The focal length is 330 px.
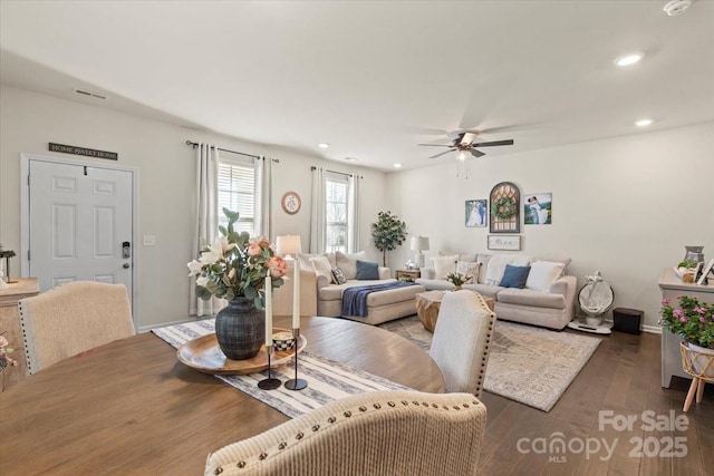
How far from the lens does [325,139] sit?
493 cm

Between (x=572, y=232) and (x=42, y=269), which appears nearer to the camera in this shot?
(x=42, y=269)

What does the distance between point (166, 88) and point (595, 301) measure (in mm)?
5792

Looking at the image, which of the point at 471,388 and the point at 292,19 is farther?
the point at 292,19

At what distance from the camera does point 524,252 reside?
218 inches

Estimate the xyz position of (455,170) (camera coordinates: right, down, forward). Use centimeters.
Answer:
(189, -130, 639)

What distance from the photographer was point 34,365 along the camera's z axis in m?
1.37

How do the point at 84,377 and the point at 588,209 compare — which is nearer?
the point at 84,377

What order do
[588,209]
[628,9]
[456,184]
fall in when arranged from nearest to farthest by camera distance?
[628,9] → [588,209] → [456,184]

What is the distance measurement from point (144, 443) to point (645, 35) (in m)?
3.46

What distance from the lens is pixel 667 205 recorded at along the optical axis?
430 centimetres

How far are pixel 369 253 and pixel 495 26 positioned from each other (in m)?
5.28

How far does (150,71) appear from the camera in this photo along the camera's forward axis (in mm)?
2877

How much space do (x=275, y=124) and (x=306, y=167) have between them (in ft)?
5.59

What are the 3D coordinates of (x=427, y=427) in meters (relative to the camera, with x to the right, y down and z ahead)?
(0.11, 0.29, 0.50)

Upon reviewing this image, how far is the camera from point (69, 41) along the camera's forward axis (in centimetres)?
244

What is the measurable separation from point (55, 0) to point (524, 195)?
19.2 feet

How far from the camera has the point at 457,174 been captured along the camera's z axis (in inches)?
250

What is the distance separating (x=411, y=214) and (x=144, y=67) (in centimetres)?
532

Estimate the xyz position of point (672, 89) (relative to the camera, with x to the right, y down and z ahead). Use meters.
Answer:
(2.97, -1.40, 3.14)

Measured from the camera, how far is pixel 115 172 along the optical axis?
3.86 metres

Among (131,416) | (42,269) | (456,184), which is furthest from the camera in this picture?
(456,184)

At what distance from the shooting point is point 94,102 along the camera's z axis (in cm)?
354
